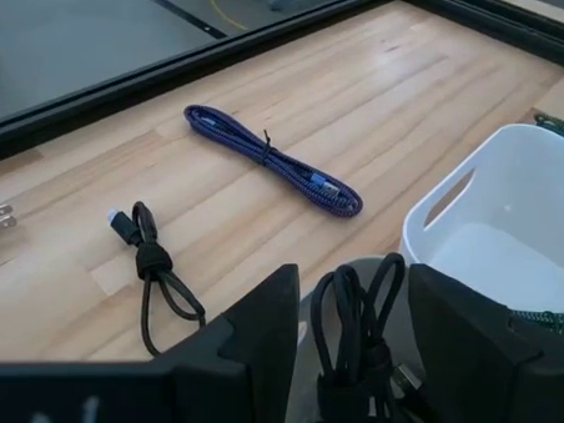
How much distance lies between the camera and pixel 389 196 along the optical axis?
29.6cm

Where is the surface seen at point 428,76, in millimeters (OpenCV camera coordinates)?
(155, -143, 414)

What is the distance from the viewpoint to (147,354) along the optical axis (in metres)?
0.22

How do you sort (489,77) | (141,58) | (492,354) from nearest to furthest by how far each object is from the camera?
1. (492,354)
2. (489,77)
3. (141,58)

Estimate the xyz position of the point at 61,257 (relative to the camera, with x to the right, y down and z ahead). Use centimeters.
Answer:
(-13.3, 2.8, 25.7)

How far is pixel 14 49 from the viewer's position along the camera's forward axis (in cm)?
210.1

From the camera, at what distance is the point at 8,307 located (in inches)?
9.23

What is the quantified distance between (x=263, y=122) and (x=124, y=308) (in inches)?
7.53

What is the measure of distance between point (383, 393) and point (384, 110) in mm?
277

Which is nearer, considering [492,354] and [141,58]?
[492,354]

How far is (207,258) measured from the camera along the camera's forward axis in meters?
0.26

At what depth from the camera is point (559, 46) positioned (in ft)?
1.45

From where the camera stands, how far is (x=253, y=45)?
0.43 m

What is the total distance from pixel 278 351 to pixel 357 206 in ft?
0.69

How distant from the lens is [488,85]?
16.03 inches

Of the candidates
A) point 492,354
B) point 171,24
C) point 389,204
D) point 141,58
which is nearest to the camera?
point 492,354

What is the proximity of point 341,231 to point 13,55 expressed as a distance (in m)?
2.35

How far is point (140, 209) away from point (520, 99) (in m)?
0.37

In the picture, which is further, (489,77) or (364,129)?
(489,77)

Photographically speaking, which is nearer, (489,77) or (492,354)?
(492,354)

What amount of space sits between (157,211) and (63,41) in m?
2.32

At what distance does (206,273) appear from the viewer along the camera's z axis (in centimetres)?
25.0

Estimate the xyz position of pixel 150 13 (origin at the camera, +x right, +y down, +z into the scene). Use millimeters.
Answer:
(-757, -1151, 2420)
